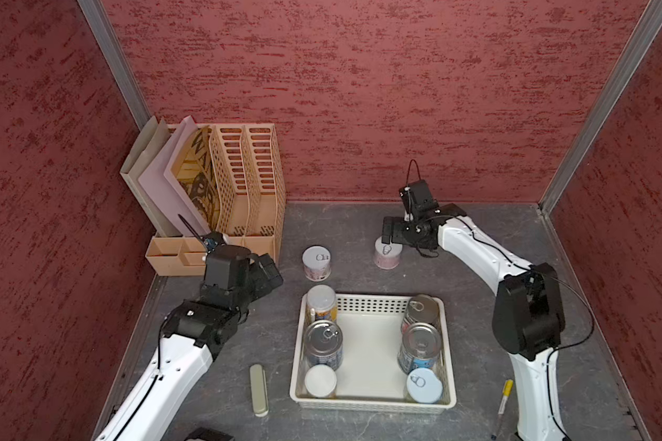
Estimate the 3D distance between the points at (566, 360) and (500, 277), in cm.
49.2
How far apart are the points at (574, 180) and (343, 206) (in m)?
0.70
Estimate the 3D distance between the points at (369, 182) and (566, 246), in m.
0.64
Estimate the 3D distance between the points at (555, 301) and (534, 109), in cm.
63.5
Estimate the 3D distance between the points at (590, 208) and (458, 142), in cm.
40.7
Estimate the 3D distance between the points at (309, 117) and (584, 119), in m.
0.75
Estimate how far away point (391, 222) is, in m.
0.93
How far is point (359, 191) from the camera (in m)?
1.23
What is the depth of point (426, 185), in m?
0.81
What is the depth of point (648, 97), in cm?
86.2
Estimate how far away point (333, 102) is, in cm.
99.1
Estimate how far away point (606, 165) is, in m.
0.99
